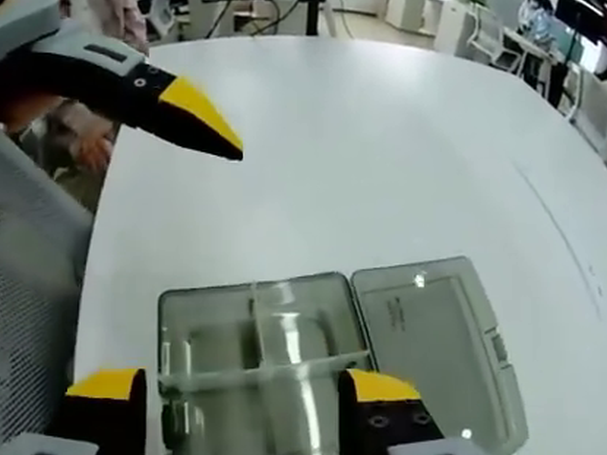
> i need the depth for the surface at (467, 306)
20.8 centimeters.
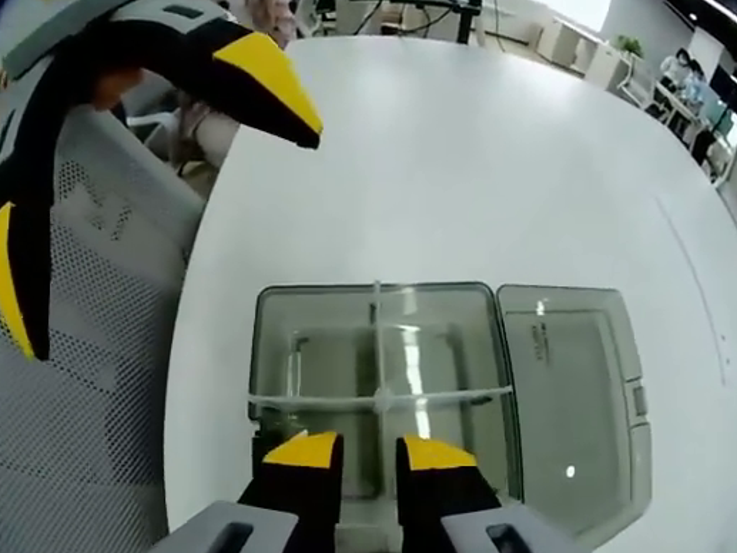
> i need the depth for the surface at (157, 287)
19.1 centimeters.
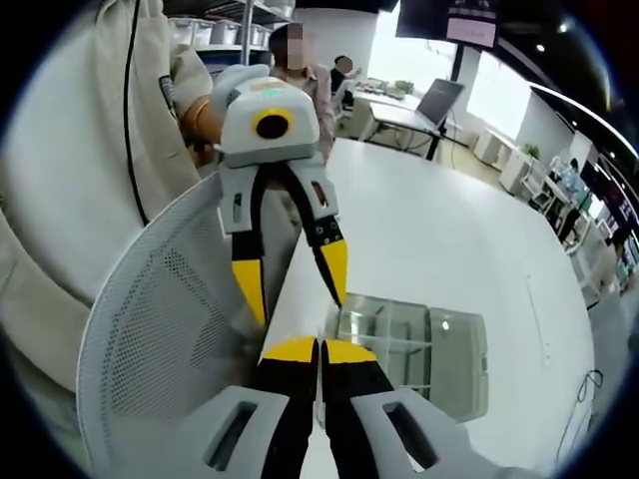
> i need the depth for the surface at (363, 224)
39.6 centimeters.
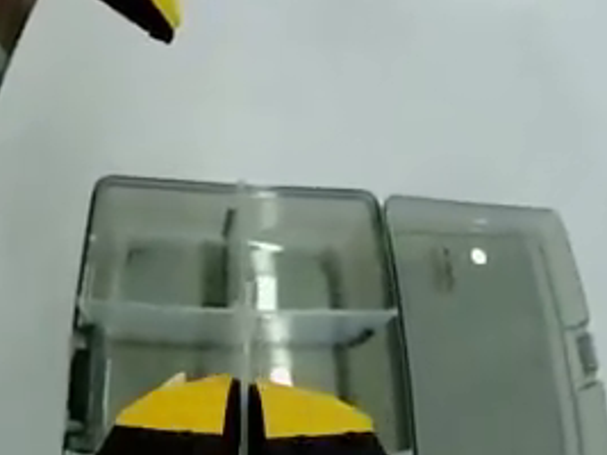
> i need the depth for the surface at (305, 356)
20.7 centimeters.
